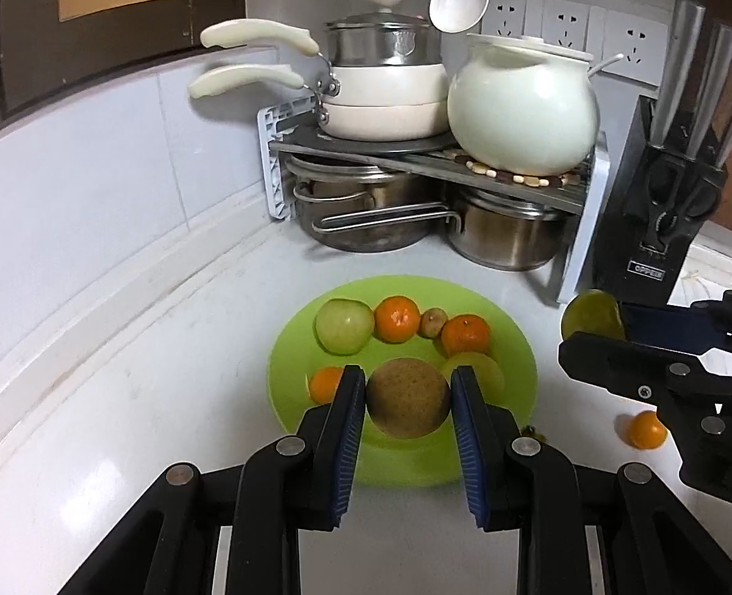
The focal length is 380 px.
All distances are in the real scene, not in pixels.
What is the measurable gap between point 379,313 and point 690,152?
0.310 meters

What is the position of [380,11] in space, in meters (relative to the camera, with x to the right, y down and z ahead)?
(0.007, -0.334, 0.349)

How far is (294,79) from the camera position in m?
0.366

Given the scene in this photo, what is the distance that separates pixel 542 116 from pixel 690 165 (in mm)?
138

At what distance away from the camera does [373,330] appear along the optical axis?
0.320 m

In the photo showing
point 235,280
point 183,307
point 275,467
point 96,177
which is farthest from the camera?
point 235,280

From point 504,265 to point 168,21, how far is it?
1.730 ft

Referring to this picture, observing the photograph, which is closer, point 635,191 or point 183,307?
point 635,191

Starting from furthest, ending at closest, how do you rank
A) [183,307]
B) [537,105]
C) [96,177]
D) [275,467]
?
[183,307], [96,177], [537,105], [275,467]

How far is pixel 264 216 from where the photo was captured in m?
0.518

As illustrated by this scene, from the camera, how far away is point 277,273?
43.8 centimetres

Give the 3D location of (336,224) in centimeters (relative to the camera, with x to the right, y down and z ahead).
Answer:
(-3.1, -7.5, 38.6)

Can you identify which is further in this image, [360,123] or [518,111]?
[360,123]

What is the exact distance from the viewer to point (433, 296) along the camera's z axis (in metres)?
0.372

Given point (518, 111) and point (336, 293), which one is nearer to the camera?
point (518, 111)

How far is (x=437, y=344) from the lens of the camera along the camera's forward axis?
333 mm

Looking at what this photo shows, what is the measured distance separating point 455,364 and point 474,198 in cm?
21.1

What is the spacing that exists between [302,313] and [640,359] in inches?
11.60

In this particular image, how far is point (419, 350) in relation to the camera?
0.330 meters

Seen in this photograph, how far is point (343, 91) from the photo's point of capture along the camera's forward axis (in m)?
0.371

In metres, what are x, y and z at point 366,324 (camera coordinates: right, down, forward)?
(0.000, 0.023, 0.313)

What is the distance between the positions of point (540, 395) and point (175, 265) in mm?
417

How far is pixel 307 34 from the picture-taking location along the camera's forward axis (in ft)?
1.080
